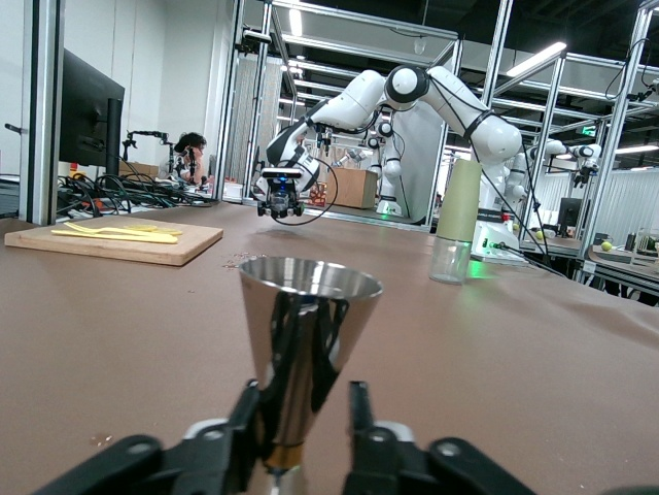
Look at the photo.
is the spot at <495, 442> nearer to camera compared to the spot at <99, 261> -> yes
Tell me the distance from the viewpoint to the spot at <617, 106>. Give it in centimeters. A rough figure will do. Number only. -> 179
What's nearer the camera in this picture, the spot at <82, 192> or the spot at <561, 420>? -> spot at <561, 420>
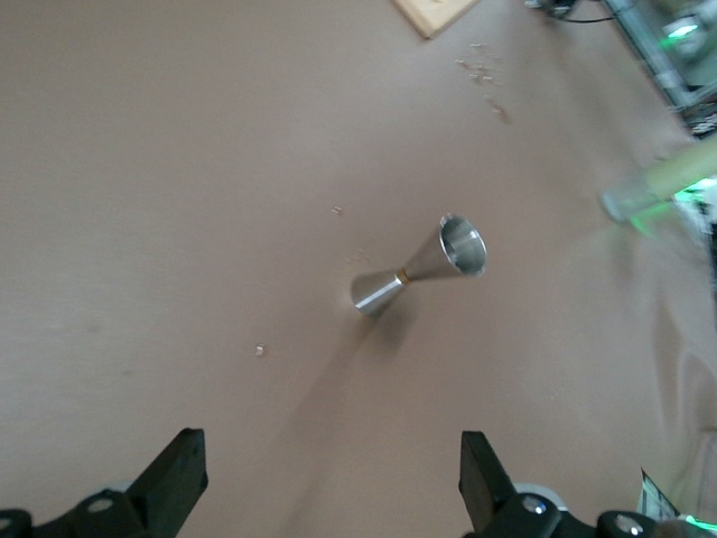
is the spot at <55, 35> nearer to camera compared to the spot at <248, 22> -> yes
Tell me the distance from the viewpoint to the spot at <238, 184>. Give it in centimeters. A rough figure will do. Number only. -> 35
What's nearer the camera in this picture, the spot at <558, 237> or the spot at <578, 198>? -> spot at <558, 237>
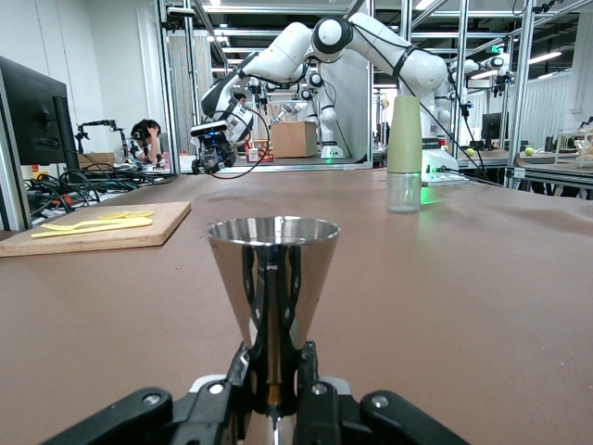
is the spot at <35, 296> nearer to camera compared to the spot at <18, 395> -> no
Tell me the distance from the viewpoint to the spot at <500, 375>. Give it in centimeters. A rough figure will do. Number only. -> 23
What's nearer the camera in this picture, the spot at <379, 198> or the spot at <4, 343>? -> spot at <4, 343>
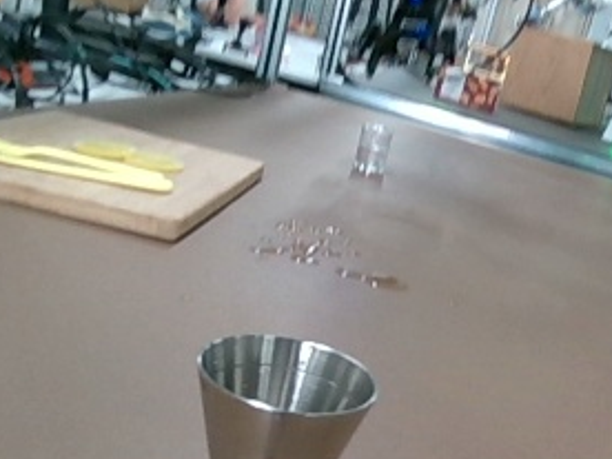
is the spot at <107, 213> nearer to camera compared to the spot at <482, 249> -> yes
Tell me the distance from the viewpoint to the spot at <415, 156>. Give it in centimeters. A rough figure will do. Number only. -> 151
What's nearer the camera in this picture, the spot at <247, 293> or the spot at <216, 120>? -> spot at <247, 293>
